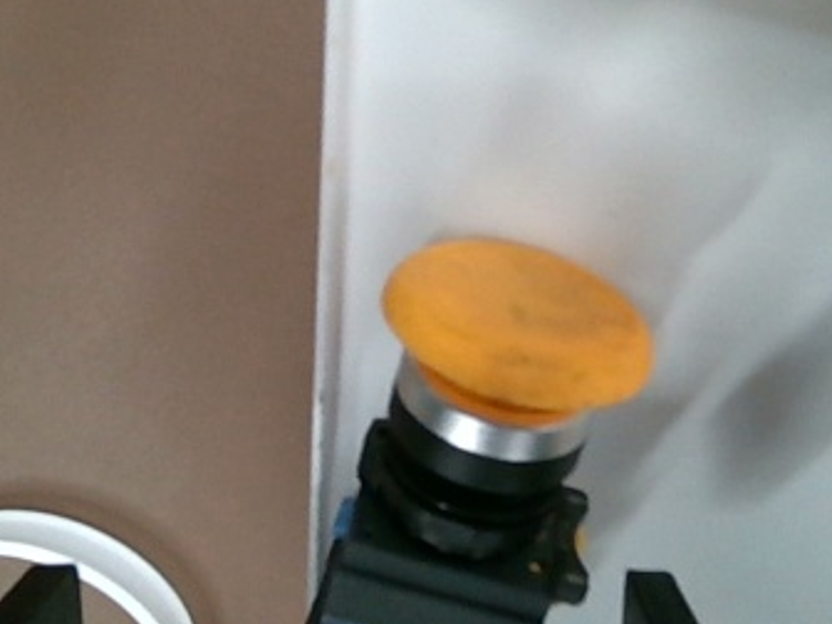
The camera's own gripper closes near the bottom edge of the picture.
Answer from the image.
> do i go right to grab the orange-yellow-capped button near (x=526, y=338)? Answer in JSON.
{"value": true}
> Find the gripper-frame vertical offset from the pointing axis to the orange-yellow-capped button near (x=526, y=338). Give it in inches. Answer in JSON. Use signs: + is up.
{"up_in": 1.7}
